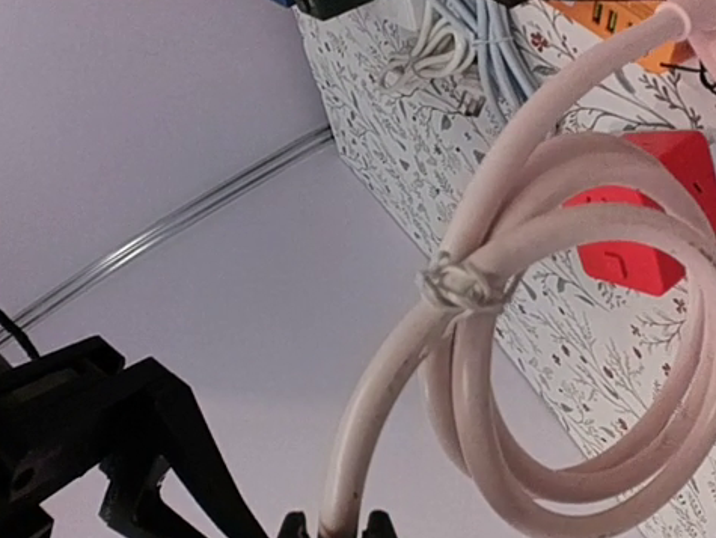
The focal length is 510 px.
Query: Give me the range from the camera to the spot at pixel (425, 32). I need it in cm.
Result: 39.9 cm
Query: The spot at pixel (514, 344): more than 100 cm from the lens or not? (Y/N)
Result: N
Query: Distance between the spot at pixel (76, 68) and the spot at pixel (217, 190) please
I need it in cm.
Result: 39.5 cm
